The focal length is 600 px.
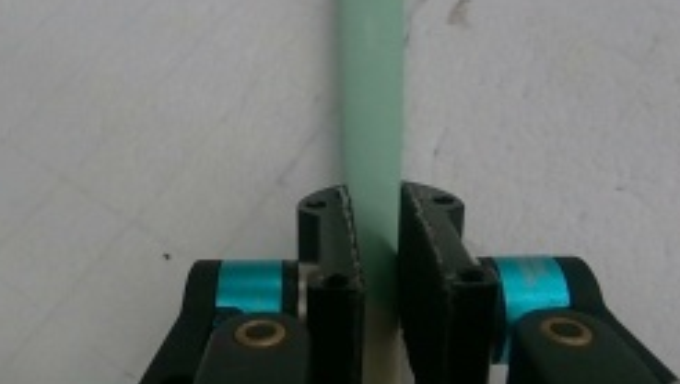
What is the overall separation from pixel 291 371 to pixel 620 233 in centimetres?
8.5

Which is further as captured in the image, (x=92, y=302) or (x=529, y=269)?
(x=92, y=302)

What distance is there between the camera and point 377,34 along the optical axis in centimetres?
12.6

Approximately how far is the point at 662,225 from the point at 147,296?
10.2cm

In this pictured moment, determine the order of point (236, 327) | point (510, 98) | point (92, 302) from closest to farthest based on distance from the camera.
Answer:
point (236, 327) → point (92, 302) → point (510, 98)

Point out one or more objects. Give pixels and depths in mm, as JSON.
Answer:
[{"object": "green utensil handle", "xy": [371, 78], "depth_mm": 121}]

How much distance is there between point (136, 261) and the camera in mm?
118

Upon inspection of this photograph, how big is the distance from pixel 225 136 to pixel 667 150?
9.5 centimetres

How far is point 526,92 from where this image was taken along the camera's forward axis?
5.48 inches

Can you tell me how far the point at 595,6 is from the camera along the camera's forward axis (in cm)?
15.3

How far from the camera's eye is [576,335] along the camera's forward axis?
0.228 feet

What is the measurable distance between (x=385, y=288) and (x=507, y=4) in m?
0.091

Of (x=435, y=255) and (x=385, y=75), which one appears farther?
(x=385, y=75)

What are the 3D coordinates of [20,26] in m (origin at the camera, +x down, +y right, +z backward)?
(-0.042, -0.082, -0.151)

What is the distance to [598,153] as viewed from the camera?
130 millimetres

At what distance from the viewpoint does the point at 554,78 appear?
0.141 metres

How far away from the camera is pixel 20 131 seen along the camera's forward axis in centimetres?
13.5

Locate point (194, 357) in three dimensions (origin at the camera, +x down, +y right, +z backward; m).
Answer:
(0.020, -0.018, -0.071)
